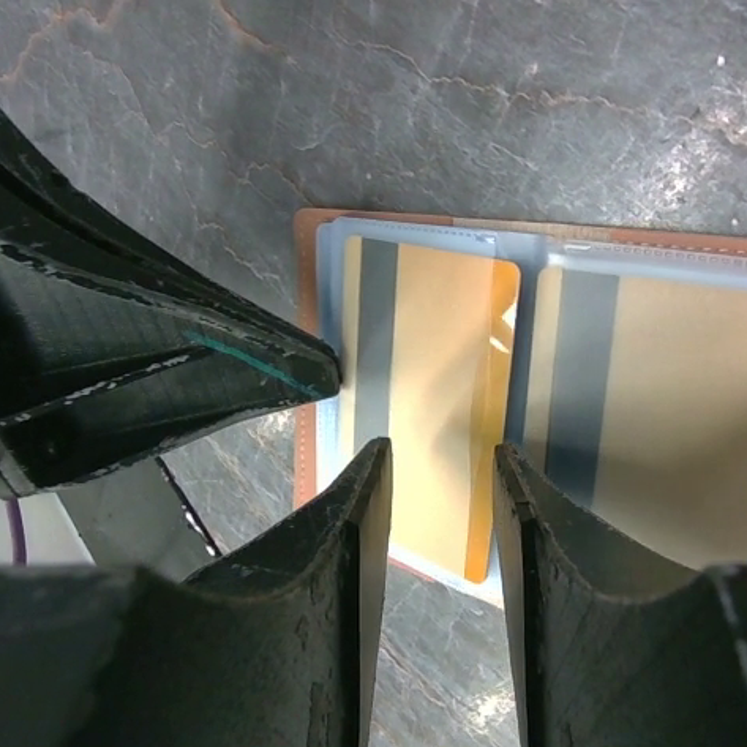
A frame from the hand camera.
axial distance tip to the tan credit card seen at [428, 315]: 3.4 cm
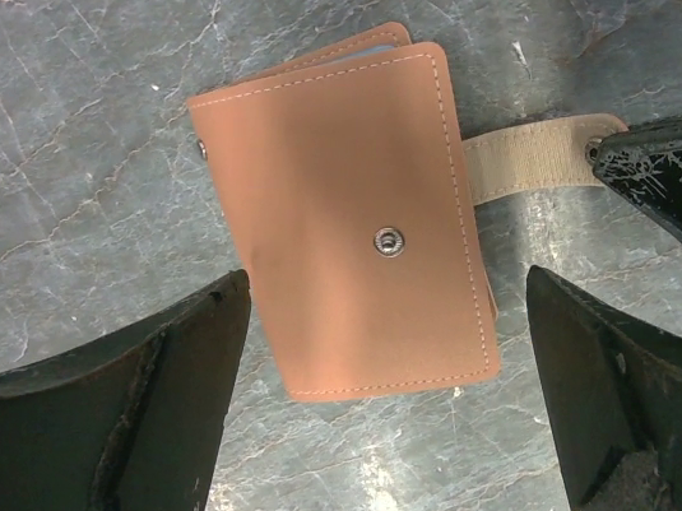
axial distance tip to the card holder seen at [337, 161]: 2.2 cm
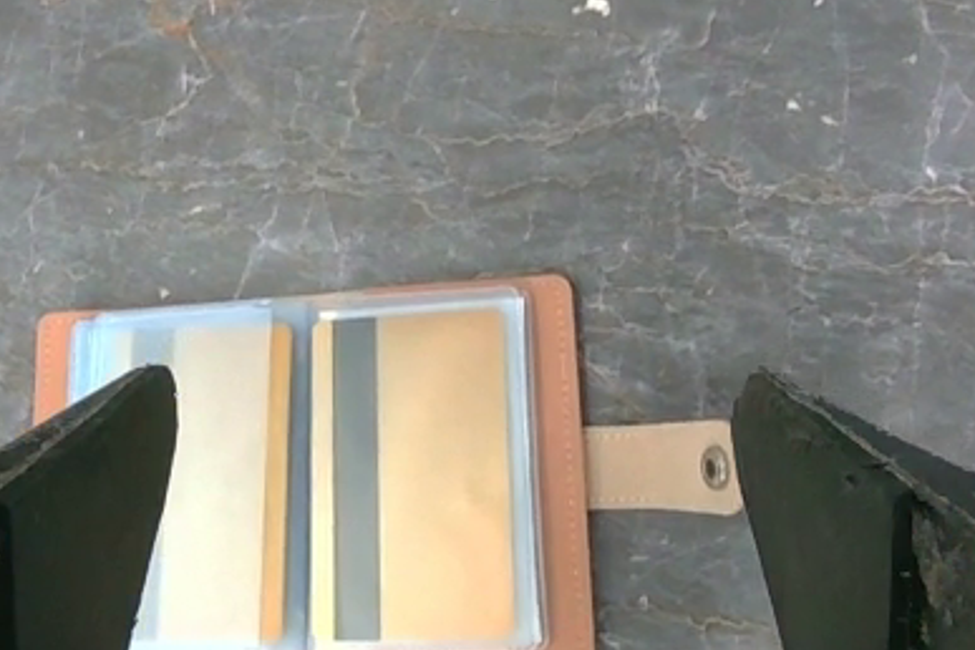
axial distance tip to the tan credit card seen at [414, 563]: 2.4 cm
